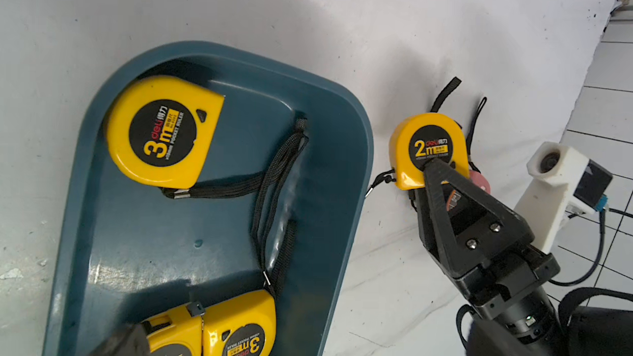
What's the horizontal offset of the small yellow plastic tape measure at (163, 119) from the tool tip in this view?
6.7 cm to the left
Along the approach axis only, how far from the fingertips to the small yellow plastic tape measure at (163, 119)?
10.2 cm
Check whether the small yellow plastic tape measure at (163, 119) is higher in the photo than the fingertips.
yes
